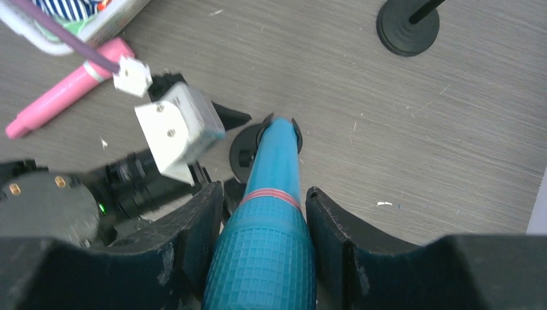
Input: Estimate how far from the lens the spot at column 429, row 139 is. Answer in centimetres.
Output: 50.3
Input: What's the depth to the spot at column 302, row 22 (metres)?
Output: 0.487
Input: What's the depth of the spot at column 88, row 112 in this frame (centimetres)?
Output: 46.2
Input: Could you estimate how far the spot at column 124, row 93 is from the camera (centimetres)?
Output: 46.6
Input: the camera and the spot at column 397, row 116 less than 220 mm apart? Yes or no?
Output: no
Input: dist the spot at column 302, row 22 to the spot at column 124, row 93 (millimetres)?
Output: 329
